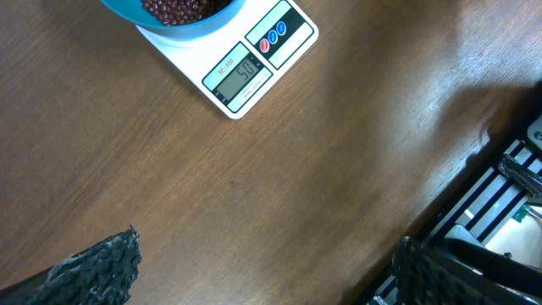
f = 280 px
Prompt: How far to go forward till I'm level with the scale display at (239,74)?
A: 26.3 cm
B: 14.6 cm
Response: A

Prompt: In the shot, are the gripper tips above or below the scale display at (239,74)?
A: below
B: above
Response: A

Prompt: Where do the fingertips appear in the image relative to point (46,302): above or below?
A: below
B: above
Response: B

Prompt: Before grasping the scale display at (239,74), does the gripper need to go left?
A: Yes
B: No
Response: A

